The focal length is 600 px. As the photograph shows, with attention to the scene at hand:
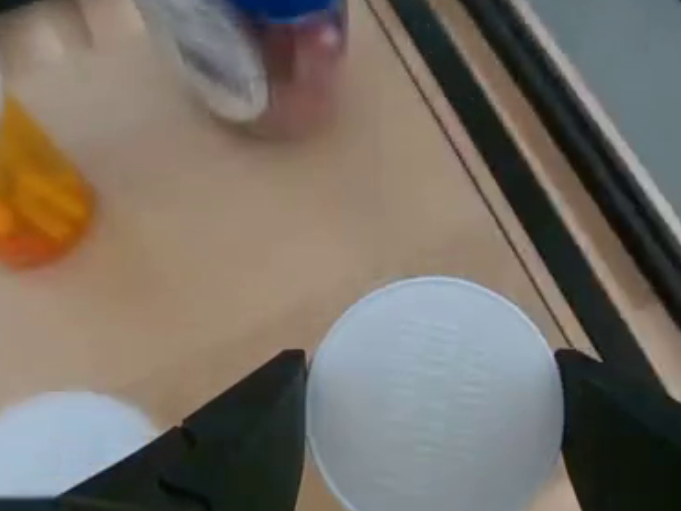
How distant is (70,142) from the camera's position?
208mm

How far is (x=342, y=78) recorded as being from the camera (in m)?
0.215

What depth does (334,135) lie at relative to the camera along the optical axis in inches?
8.19

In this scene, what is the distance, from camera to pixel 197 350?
184mm

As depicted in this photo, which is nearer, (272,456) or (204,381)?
(272,456)

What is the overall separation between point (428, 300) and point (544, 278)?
10.1 centimetres

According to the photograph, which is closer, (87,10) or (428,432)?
(428,432)

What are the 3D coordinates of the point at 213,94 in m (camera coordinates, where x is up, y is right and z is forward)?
(0.049, -0.038, 0.185)

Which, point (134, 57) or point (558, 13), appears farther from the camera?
point (558, 13)

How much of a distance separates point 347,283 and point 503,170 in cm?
6.7

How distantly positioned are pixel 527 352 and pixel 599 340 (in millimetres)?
95

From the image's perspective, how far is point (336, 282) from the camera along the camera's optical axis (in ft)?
0.626

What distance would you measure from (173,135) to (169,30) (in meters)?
0.048

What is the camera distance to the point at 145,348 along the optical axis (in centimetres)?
18.4

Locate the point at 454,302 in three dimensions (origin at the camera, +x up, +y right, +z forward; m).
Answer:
(-0.008, 0.020, 0.103)

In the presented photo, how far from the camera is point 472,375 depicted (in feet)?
0.328

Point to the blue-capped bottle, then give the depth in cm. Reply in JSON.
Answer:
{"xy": [259, 19], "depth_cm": 14.2}

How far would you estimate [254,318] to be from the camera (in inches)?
7.35
